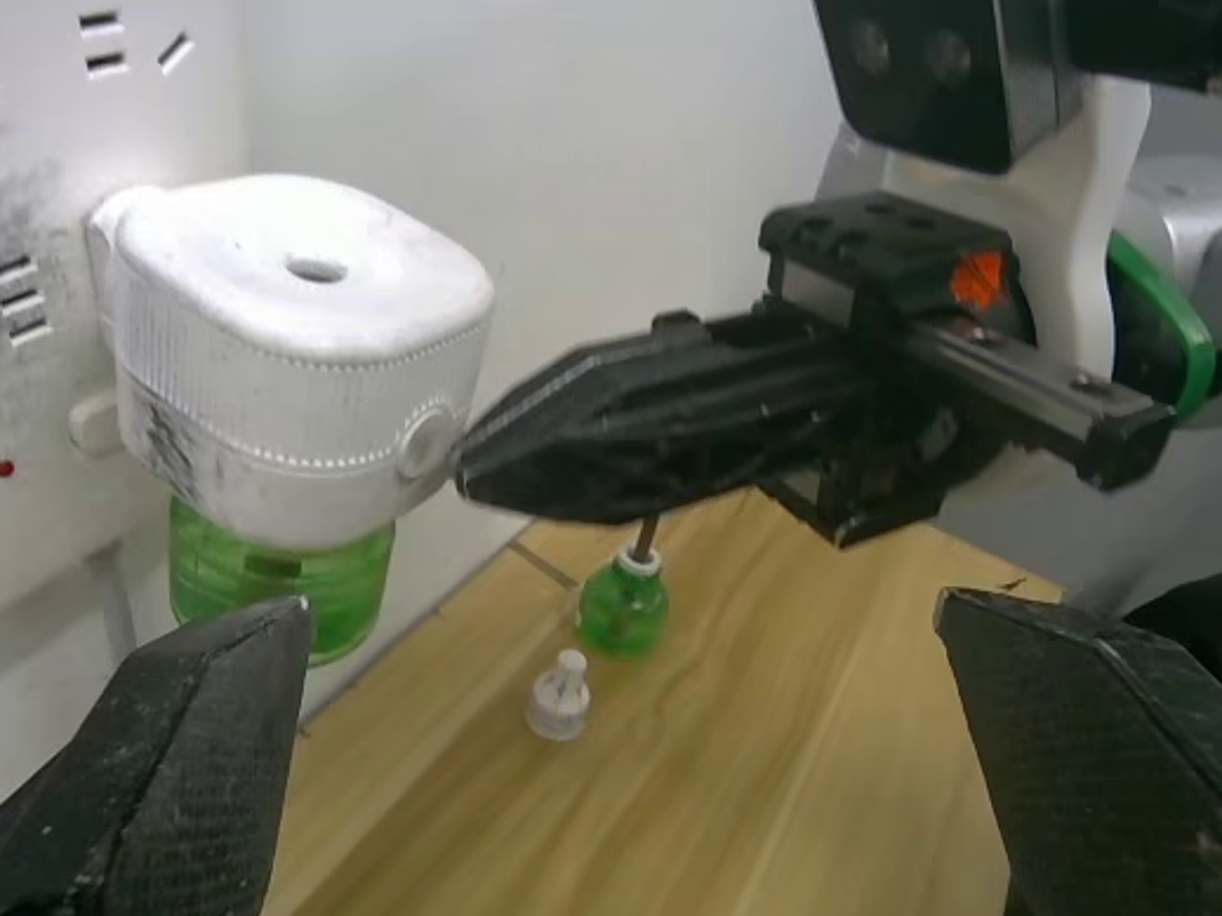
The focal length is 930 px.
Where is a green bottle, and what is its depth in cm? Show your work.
Location: (222, 571)
Edge pixels: (170, 571), (383, 597)
Size in pixels = sqrt((383 - 170)**2 + (597 - 571)**2) = 215 px
Real size ~ 4.0 cm
Depth = focal length * real size / size in pixels = 930 * 4.0 / 215 = 17.3 cm
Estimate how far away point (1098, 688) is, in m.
0.074
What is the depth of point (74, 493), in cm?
18.2
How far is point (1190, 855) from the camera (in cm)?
6.5
